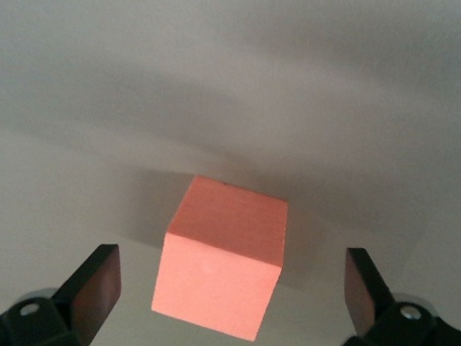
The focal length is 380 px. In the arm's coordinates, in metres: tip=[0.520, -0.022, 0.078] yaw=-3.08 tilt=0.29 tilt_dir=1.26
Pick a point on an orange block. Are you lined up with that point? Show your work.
Orange block: pixel (225, 240)
Spot straight below the gripper: (254, 173)
Offset right in the picture: about -0.011 m
Offset up in the picture: about -0.013 m
Picture right, in the arm's axes = (cos(yaw), sin(yaw)) = (cos(-3.08), sin(-3.08)) = (-0.998, -0.062)
Picture up, in the arm's axes = (-sin(yaw), cos(yaw)) = (0.062, -0.998)
Move = offset right * picture right + offset up * picture up = -0.011 * (-0.998, -0.062) + (-0.013) * (0.062, -0.998) = (0.010, 0.014) m
New position = tip + move = (0.520, -0.022) + (0.010, 0.014) = (0.530, -0.008) m
Length of the move = sqrt(0.010^2 + 0.014^2) = 0.017 m
Lined up (within 0.02 m)? 0.017 < 0.02, so yes
